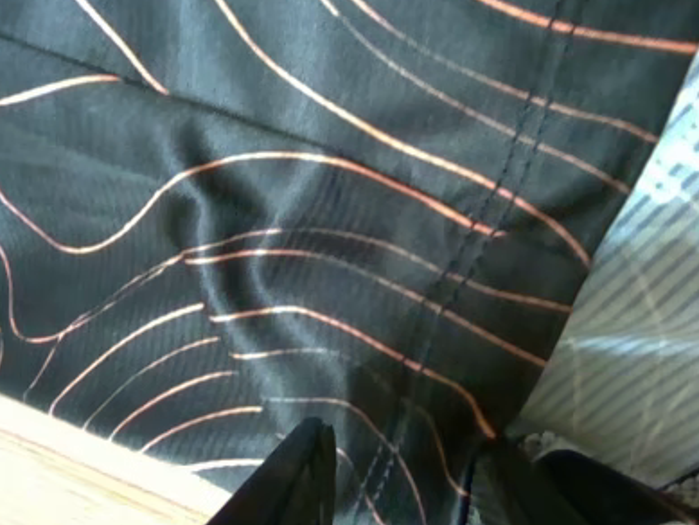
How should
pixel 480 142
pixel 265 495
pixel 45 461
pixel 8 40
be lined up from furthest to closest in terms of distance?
pixel 45 461 → pixel 8 40 → pixel 480 142 → pixel 265 495

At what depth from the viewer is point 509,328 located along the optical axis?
0.101m

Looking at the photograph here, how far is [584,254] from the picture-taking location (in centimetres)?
9.0

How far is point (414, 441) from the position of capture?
0.390ft

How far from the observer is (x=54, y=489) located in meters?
0.197

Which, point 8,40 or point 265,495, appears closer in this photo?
point 265,495

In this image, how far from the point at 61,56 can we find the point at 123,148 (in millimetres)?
21

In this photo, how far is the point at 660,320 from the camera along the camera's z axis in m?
0.088

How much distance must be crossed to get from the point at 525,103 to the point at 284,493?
0.063m

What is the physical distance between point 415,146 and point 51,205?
90 mm

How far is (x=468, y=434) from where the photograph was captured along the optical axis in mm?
112

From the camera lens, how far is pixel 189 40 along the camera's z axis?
0.108m

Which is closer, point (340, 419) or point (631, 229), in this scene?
point (631, 229)

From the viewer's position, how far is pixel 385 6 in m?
0.091

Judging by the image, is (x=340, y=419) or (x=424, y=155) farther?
(x=340, y=419)

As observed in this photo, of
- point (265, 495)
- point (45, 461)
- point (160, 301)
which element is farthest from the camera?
point (45, 461)

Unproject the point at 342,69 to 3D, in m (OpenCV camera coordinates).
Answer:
(-0.001, -0.033, 0.098)

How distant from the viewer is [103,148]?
0.123 meters

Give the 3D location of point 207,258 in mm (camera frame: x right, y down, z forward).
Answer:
(-29, -1, 125)

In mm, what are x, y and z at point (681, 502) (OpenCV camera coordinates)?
(57, 41, 97)

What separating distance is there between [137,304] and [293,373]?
0.046 metres

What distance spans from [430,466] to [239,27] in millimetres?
92

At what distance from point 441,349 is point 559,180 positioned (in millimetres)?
39
